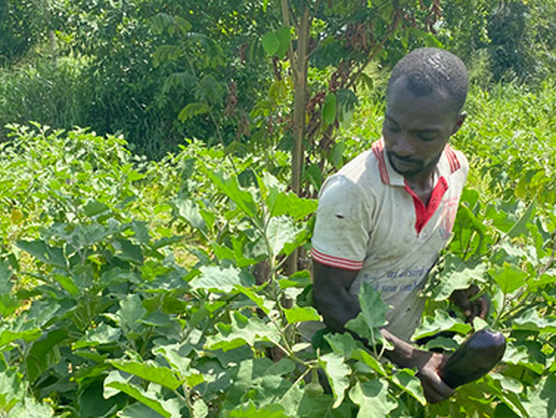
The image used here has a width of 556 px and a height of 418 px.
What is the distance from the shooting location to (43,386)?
1794mm

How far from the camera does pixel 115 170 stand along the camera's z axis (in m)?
3.79

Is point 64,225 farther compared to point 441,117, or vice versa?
point 64,225

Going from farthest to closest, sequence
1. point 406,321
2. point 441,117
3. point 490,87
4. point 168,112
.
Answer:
point 490,87 > point 168,112 > point 406,321 > point 441,117

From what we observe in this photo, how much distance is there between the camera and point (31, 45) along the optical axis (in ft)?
49.5

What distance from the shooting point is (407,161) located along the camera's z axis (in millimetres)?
1610

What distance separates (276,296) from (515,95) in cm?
1649

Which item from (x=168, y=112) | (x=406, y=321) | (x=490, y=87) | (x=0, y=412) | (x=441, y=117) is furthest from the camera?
(x=490, y=87)

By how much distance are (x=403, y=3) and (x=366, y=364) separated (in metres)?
1.36

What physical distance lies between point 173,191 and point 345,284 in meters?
3.61

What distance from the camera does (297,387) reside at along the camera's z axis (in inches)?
53.8

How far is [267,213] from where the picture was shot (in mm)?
1672

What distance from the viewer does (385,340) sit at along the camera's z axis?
4.74 feet

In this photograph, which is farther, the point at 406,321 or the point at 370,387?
the point at 406,321

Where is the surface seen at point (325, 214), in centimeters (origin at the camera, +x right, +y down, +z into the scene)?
(10, 1, 159)

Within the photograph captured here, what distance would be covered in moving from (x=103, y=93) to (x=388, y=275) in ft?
30.0

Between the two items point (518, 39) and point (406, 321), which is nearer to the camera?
point (406, 321)

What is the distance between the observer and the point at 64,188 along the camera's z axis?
353cm

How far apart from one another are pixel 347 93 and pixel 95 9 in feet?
30.3

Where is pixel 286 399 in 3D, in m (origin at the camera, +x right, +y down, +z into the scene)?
(0.02, 0.35, 1.35)

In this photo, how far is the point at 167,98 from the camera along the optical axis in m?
9.57

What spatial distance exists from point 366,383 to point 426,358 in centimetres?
30

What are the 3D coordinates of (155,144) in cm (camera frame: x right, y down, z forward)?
(-167, -88, 1001)
